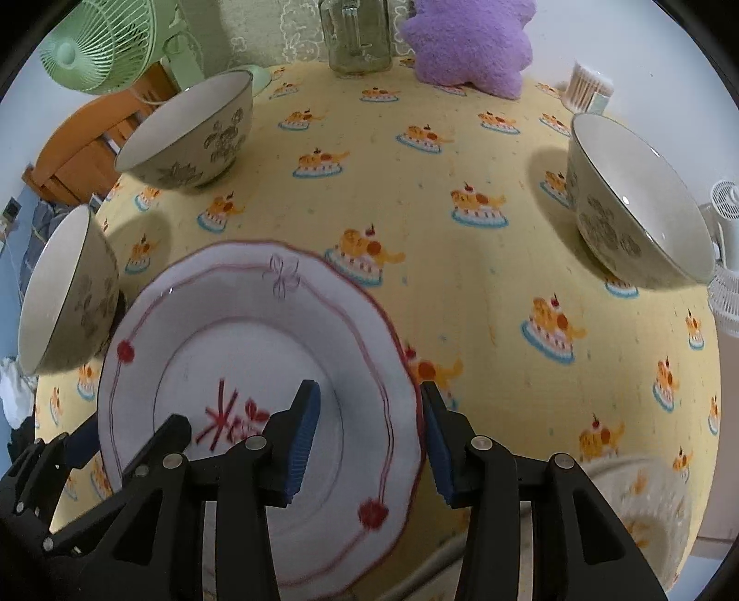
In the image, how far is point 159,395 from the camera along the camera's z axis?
12.8 cm

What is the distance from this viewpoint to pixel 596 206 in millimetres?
97

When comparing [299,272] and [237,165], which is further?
[237,165]

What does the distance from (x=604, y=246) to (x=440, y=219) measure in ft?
0.324

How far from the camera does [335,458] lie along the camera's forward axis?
0.115 metres

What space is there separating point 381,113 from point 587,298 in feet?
0.714

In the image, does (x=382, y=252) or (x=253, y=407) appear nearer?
(x=253, y=407)

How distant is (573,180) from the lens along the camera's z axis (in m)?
0.111

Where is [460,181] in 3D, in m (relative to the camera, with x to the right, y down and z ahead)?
(0.063, -0.091, 0.170)

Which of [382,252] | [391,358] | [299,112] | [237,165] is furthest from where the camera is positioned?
[299,112]

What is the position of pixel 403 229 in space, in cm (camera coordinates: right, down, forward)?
(2.1, -5.1, 15.9)

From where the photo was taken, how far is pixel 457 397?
0.126m

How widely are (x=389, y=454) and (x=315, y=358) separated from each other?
5.7cm

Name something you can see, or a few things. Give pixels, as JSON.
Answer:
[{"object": "glass jar", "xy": [355, 34]}, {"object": "pale plate", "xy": [647, 509]}, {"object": "green fan", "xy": [106, 46]}, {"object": "purple plush star", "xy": [467, 41]}]

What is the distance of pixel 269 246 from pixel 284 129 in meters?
0.158

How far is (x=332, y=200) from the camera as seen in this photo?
171mm

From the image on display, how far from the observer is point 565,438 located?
112 mm

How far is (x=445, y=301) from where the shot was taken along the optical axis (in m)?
0.143
